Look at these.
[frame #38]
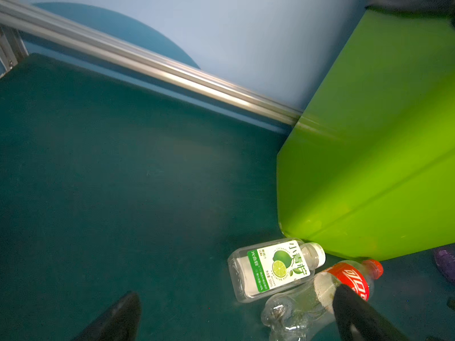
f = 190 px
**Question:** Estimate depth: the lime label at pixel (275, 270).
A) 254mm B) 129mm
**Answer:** A

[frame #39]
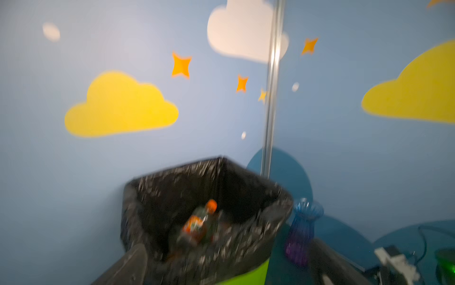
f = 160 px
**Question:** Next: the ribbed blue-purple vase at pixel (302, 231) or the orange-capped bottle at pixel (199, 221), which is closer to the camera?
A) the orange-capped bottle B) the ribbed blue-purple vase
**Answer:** A

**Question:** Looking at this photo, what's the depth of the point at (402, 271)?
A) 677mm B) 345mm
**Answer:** B

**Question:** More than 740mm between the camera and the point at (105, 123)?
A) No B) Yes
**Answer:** A

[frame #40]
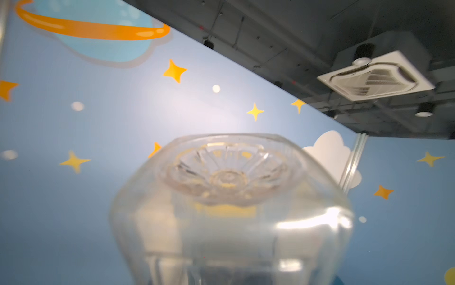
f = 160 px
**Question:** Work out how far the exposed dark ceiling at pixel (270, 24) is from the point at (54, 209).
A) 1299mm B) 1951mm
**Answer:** B

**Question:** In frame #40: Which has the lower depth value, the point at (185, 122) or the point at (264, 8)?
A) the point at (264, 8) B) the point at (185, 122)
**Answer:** B

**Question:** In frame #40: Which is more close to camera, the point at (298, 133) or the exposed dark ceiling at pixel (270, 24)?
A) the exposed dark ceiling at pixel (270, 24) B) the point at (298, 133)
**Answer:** B

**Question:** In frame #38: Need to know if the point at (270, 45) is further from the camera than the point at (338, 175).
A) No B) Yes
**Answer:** B

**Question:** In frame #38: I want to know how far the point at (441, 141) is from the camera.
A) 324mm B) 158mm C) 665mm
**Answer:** B

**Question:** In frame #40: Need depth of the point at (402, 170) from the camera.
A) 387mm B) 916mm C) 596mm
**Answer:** C

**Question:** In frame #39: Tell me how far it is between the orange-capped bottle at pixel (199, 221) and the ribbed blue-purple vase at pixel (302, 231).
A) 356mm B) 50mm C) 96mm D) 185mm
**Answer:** A

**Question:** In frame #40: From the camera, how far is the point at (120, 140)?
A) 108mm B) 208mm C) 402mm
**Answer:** C

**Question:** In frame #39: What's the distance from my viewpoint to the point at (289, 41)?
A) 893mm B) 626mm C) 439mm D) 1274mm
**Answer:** B

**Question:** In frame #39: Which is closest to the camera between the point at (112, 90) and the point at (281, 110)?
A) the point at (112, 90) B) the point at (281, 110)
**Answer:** A

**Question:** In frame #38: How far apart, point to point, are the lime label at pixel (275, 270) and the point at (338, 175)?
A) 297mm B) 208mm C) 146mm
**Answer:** C

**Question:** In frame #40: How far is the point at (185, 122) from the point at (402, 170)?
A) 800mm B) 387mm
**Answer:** A

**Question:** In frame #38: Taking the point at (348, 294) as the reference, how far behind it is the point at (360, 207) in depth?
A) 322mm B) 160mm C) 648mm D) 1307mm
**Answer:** B

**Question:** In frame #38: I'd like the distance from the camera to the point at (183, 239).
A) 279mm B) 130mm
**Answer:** A

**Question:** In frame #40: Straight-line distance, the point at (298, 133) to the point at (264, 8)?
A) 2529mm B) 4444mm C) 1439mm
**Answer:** C

